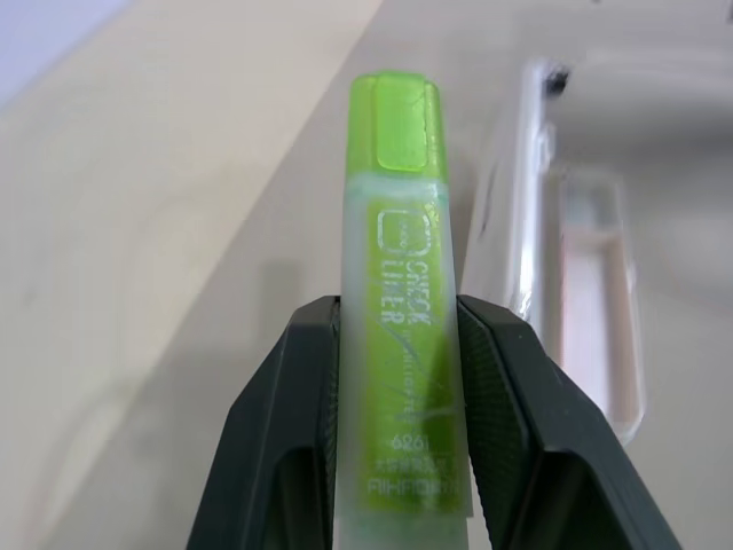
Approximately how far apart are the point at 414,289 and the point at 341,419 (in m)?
0.028

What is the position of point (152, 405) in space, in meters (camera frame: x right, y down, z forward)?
(-0.131, 0.079, 0.276)

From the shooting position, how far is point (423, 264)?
0.092 metres

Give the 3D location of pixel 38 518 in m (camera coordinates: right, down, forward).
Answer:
(-0.178, 0.132, 0.242)

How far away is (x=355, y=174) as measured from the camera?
104mm

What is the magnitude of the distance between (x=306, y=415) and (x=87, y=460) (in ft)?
0.871

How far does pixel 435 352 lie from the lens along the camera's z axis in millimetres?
84

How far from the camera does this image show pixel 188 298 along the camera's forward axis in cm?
32.6

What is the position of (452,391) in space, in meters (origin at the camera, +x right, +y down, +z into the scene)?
(0.016, 0.021, 0.081)

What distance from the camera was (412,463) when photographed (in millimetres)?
76

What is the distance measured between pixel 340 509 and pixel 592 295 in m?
0.239

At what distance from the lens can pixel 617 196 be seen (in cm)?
31.1

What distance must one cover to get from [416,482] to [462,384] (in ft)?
0.063

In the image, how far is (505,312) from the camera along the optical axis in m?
0.085

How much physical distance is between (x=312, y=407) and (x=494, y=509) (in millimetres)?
33

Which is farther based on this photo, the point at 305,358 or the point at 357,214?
the point at 357,214

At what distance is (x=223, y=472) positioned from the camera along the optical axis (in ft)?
0.187

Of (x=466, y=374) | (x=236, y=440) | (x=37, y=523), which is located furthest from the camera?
(x=37, y=523)

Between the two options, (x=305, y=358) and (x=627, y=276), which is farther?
(x=627, y=276)

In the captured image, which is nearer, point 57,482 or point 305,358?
point 305,358

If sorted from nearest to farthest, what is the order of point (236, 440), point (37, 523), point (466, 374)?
point (236, 440) < point (466, 374) < point (37, 523)

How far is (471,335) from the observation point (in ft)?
0.270
